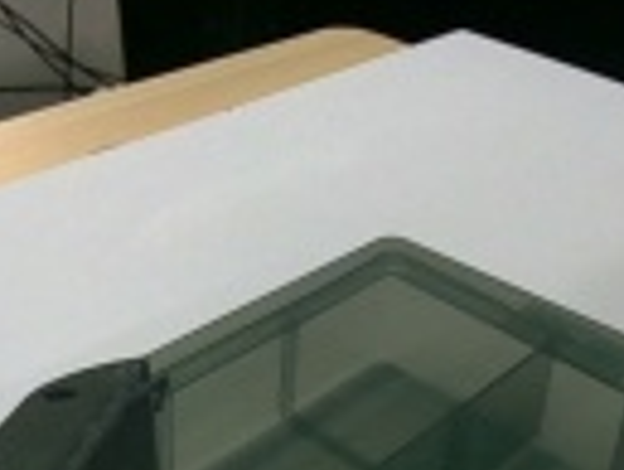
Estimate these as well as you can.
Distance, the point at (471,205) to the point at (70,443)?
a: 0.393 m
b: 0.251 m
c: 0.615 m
a
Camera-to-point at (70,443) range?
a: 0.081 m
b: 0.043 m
a
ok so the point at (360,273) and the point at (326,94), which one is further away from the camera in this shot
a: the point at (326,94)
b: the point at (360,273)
a
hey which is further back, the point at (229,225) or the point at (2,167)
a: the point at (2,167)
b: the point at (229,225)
a
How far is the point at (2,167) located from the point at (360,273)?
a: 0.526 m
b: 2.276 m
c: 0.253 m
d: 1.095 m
c
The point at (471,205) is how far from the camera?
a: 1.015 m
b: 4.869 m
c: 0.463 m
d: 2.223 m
c
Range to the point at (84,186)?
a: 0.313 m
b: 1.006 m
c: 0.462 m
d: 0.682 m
c
